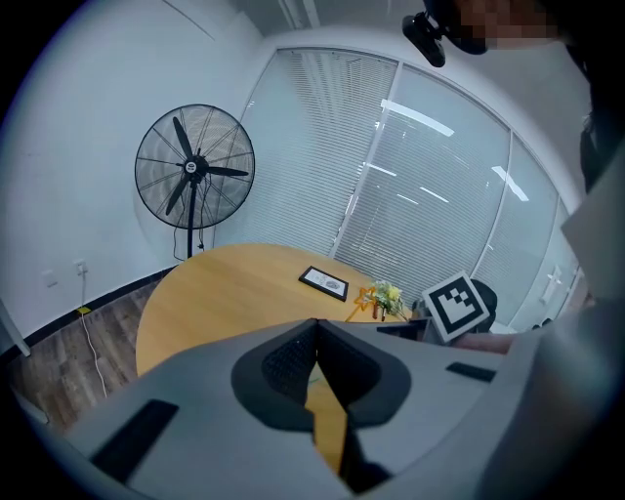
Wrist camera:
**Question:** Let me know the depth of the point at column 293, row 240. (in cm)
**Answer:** roughly 108cm

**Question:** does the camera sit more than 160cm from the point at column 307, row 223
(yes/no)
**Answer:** no

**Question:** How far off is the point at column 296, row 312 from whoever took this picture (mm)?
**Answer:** roughly 407mm

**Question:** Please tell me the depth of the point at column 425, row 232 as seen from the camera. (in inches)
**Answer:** roughly 34in

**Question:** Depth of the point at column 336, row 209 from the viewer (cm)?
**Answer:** roughly 96cm

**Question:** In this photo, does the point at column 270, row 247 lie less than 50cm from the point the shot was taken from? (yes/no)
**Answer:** no

